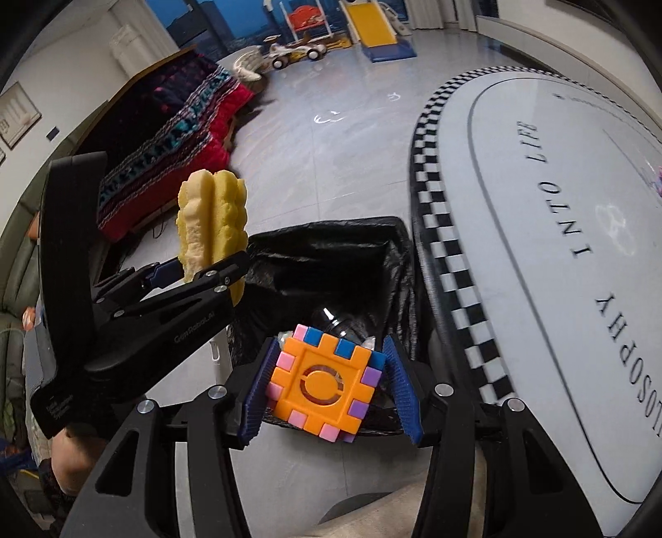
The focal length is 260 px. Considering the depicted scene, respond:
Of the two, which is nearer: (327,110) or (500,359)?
(500,359)

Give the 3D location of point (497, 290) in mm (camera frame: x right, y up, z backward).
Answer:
(101, -7, -133)

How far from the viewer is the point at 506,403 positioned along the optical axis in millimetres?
63

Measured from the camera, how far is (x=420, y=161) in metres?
0.20

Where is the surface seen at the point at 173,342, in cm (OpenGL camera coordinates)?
(-6.8, -2.7, -9.0)

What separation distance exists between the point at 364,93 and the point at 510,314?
1.41 metres

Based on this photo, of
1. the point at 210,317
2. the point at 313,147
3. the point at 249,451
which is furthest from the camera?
the point at 313,147

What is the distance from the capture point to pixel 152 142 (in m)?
0.69

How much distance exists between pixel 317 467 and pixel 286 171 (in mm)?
968

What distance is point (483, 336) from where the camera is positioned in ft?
0.41

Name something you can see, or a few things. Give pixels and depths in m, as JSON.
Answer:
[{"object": "black-lined bin", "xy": [331, 253], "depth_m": 0.452}, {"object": "orange puzzle cube", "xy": [325, 383], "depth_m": 0.091}]

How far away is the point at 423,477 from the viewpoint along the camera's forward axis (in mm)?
383

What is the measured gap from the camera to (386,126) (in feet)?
2.93

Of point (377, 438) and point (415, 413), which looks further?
point (377, 438)

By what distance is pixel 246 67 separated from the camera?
1.19m

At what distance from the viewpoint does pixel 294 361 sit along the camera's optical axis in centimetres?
9.3

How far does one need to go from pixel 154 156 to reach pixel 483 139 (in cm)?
109.2

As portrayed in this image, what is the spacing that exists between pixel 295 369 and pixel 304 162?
0.96 m
